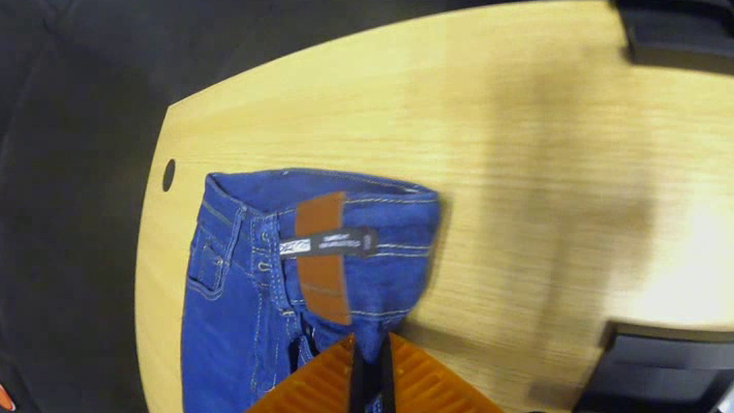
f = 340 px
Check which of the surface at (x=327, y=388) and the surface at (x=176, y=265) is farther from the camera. The surface at (x=176, y=265).
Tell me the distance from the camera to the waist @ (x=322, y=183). ~8.7 inches.
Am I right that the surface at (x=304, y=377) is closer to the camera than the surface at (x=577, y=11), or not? Yes.
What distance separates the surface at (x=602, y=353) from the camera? ~4.2 inches.
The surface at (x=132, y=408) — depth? ~19.5 inches.
